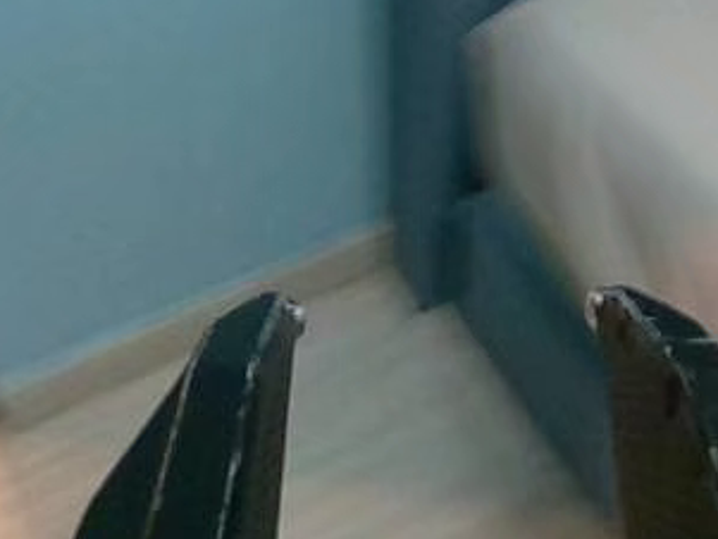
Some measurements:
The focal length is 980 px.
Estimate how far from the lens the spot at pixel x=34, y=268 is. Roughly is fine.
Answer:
82 cm.
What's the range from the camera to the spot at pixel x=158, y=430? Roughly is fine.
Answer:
8 cm.
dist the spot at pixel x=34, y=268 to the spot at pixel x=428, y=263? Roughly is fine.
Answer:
36 cm.
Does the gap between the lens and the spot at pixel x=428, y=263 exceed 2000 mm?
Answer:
No.
